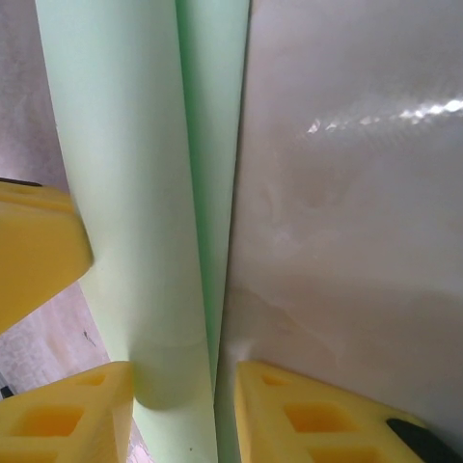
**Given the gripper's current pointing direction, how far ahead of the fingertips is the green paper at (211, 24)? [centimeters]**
0.8 cm

